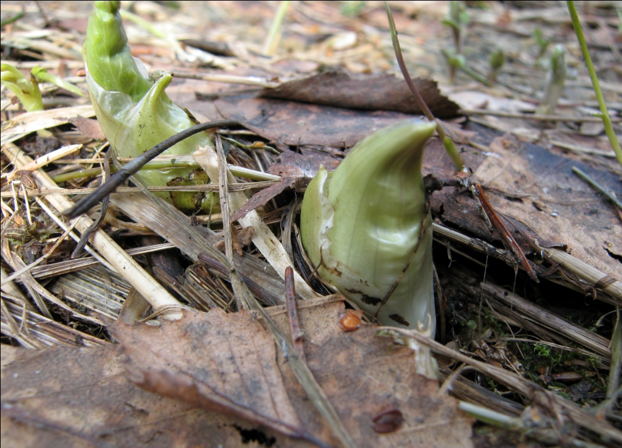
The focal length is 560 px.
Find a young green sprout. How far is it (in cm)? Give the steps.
Location: (377, 226)
Endpoints: (371, 134), (381, 323)
Size in pixels = sqrt((381 - 371)^2 + (323 - 134)^2) = 189 px
Real size: about 3.8 cm
Depth = focal length * real size / size in pixels = 560 * 3.8 / 189 = 11.3 cm
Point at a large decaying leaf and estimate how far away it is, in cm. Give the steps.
Location: (364, 92)
Endpoints: (266, 88), (457, 105)
Size in pixels = sqrt((457 - 266)^2 + (105 - 88)^2) = 192 px
Real size: about 6.1 cm
Depth = focal length * real size / size in pixels = 560 * 6.1 / 192 = 17.8 cm
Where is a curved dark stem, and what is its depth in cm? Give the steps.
Location: (138, 165)
Endpoints: (62, 213), (235, 120)
Size in pixels = sqrt((235 - 62)^2 + (213 - 120)^2) = 196 px
Real size: about 4.1 cm
Depth = focal length * real size / size in pixels = 560 * 4.1 / 196 = 11.7 cm
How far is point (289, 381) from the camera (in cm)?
10.3
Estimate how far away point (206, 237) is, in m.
0.13
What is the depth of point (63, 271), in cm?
12.7
